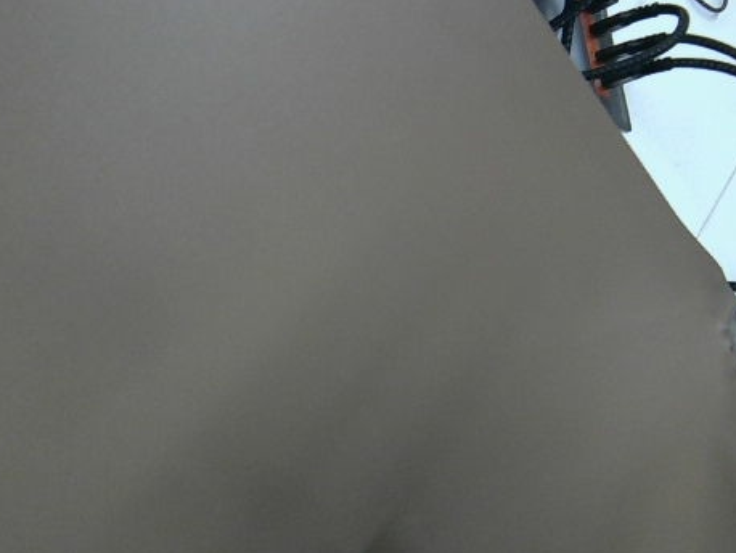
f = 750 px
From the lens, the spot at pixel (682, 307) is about 35.9 cm away.
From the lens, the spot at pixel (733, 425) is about 36.7 cm away.
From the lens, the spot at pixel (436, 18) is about 29.7 cm away.
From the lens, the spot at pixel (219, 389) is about 23.2 cm away.
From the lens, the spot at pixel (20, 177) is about 20.8 cm away.
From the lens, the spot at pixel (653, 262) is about 35.2 cm away.
